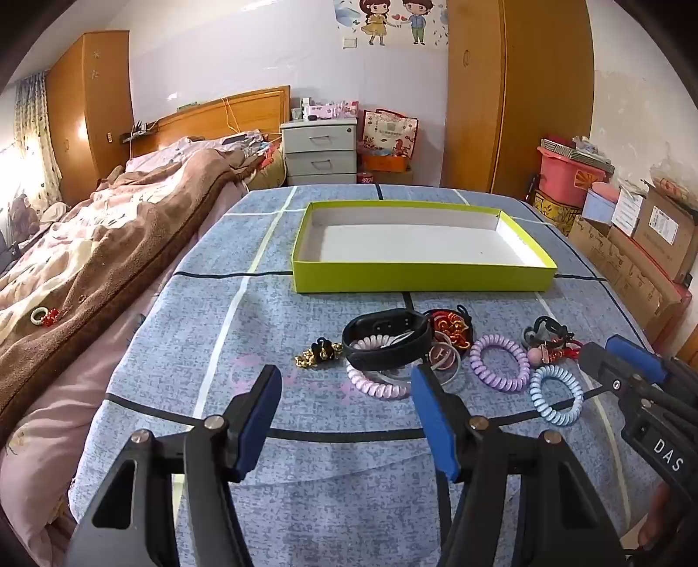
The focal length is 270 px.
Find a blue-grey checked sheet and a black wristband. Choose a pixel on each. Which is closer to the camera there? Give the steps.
Blue-grey checked sheet: pixel (318, 500), depth ≈ 11.4 cm
Black wristband: pixel (396, 322), depth ≈ 19.8 cm
Depths: 11.4 < 19.8
Closer to the camera: blue-grey checked sheet
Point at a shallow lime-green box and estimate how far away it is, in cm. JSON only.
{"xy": [350, 244], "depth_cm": 30.8}
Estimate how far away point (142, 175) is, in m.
1.181
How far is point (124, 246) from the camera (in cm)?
47.2
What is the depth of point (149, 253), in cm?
46.3
